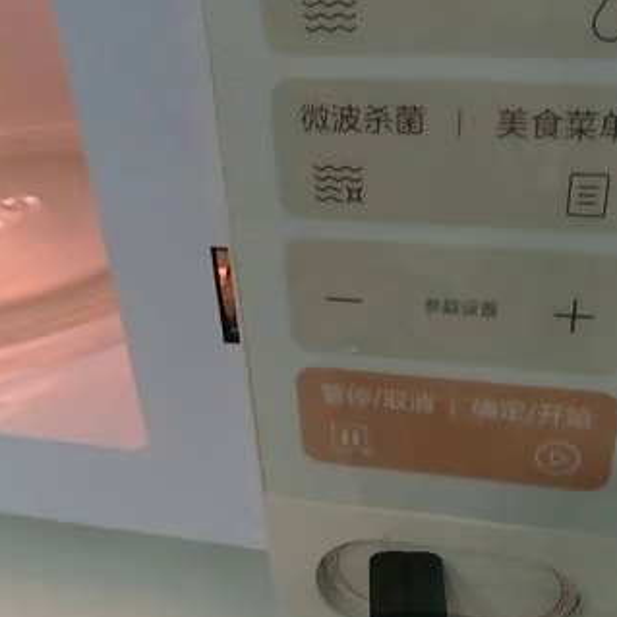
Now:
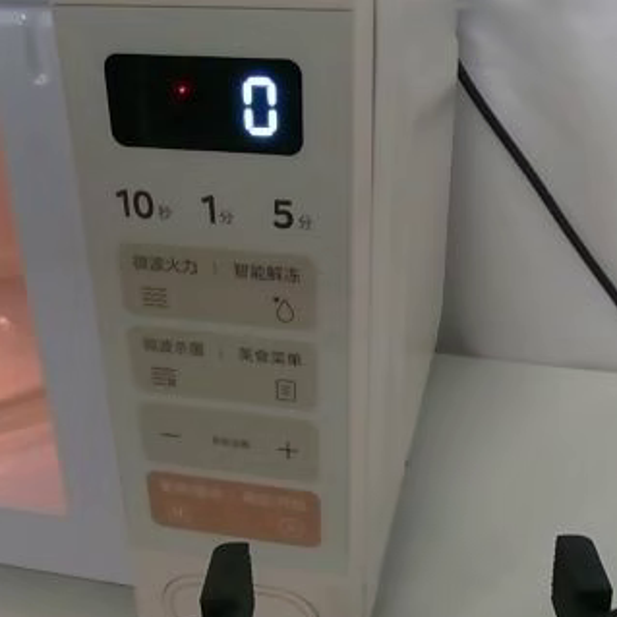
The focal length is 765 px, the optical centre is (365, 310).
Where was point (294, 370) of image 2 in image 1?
[612, 149]
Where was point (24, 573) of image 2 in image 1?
[86, 530]
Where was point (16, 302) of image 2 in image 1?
[46, 179]
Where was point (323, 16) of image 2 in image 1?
out of view
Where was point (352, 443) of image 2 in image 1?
out of view
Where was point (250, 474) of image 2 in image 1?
[492, 366]
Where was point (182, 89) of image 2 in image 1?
out of view
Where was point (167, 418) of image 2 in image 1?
[341, 268]
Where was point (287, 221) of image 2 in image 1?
out of view
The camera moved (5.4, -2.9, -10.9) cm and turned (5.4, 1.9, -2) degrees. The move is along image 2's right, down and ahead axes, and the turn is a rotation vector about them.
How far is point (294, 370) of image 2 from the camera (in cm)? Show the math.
Match in image 1: (612, 149)
Lens distortion: small
Corrected for the turn = (612, 149) rotated by (-5.4, -1.9, 2) degrees = (585, 232)
Disparity in x = 585 - 294 = 291 px
Pixels from centre = 585 - 365 = 220 px
Depth = (focal length * move right - pixels from centre * move ahead) / disparity = (765 * 5.4 - 220 * (-10.9)) / 291 = (4131 - (-2398)) / 291 = 6529 / 291 = 22.4 cm
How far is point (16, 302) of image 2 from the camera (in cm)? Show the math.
Match in image 1: (46, 179)
Lens distortion: small
Corrected for the turn = (46, 179) rotated by (-5.4, -1.9, 2) degrees = (24, 239)
Disparity in y = 239 - 302 = -63 px
Pixels from centre = 239 - 310 = -71 px
Depth = (focal length * move down - pixels from centre * move ahead) / disparity = (765 * (-2.9) - (-71) * (-10.9)) / (-63) = (-2218.5 - 773.9) / (-63) = -2992.4 / (-63) = 47.5 cm
